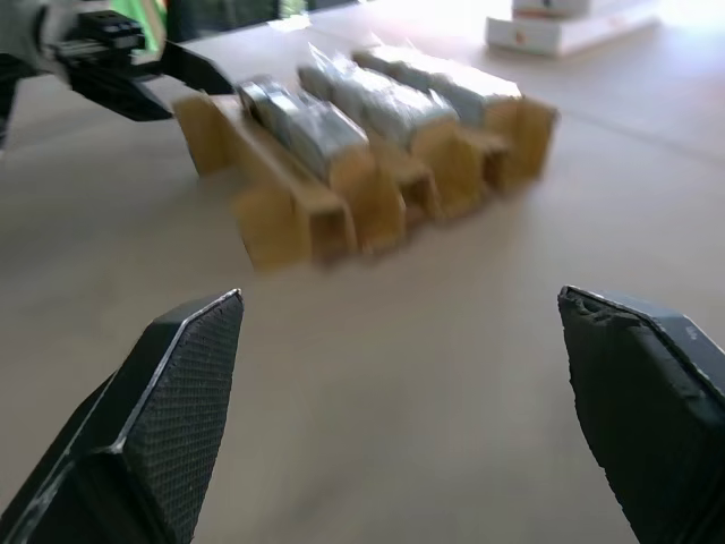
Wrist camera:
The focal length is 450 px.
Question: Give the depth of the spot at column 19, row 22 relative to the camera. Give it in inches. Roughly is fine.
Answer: 12 inches.

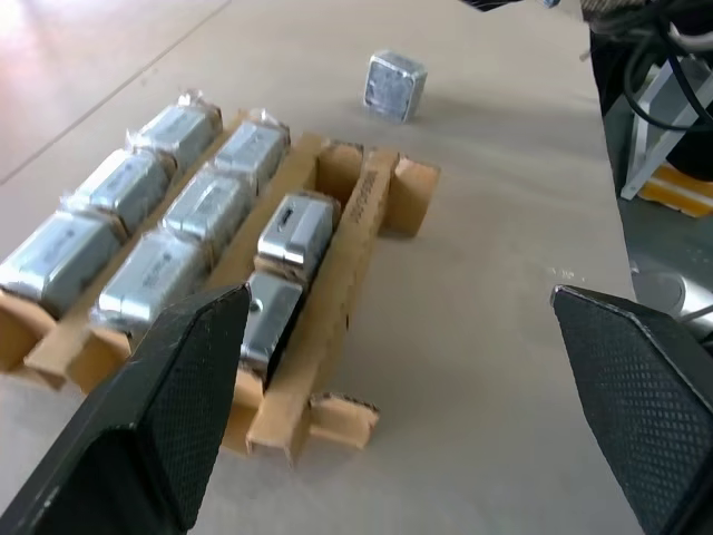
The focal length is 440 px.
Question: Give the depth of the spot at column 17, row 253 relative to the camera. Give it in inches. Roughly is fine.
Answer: 7 inches.

